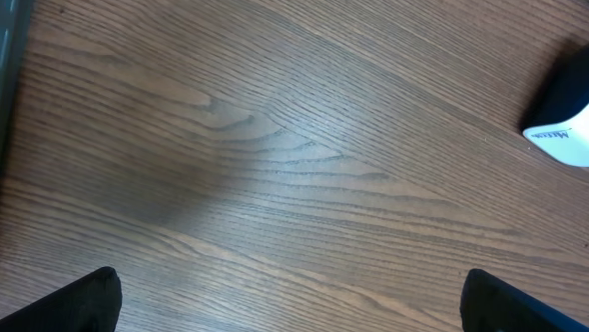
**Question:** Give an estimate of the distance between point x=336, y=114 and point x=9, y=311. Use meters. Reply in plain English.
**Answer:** It comes to 0.333 m.

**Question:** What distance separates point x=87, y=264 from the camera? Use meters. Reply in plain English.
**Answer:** I'd estimate 0.274 m.

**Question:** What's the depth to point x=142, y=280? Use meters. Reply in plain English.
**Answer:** The depth is 0.286 m.

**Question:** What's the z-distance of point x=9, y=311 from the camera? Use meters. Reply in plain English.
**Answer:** That's 0.264 m.

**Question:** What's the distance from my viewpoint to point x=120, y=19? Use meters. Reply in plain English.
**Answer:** The depth is 0.259 m.

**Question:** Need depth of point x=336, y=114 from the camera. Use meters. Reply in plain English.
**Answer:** That's 0.310 m.

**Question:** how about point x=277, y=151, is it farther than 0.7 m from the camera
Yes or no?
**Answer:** No.

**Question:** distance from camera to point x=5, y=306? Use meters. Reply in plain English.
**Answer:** Roughly 0.263 m from the viewpoint.

